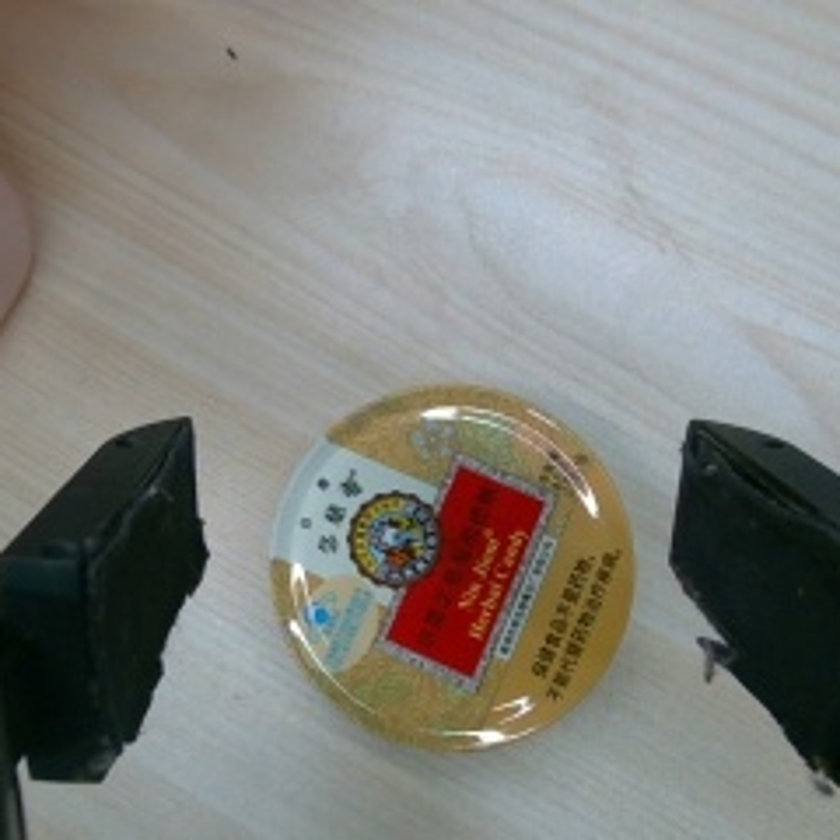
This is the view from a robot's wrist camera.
the tin at (453, 568) measured width (centimeters): 6.8
